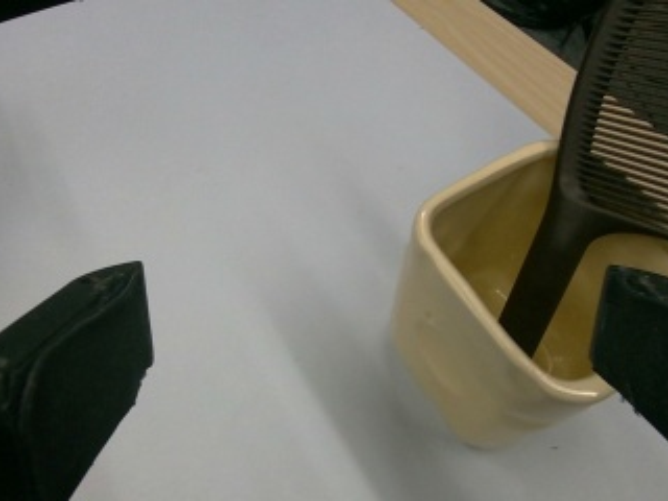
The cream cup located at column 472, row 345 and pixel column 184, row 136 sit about 26 cm from each other.
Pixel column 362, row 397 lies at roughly 23 cm from the camera.
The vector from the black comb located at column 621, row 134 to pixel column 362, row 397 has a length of 16 cm.
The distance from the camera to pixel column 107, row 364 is 7 cm.
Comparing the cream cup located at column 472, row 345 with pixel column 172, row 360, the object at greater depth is pixel column 172, row 360.
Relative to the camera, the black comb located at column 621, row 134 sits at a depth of 15 cm.
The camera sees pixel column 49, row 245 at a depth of 28 cm.
